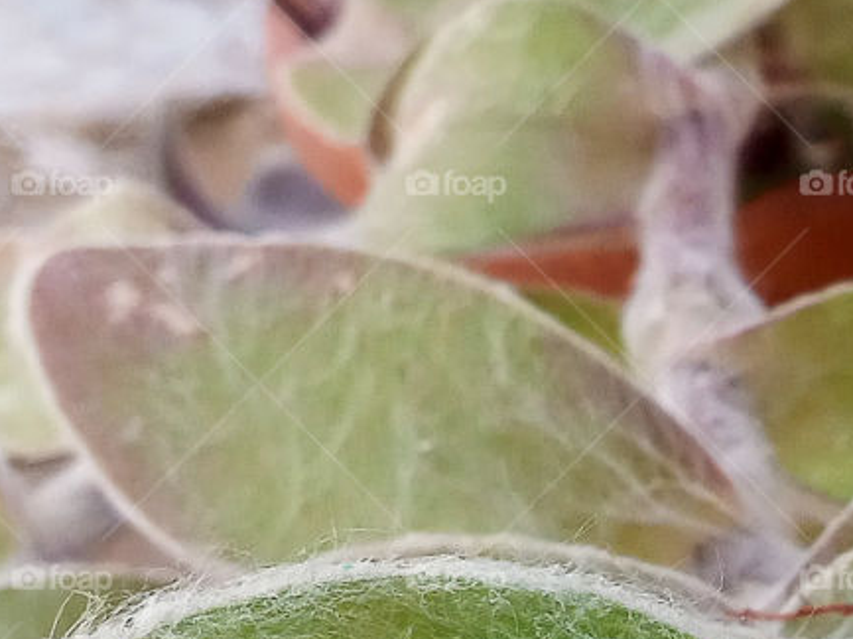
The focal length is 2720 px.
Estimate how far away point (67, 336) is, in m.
0.199
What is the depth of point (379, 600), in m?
0.138
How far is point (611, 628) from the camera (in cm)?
13.9
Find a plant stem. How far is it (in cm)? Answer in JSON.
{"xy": [704, 310], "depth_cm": 22.5}
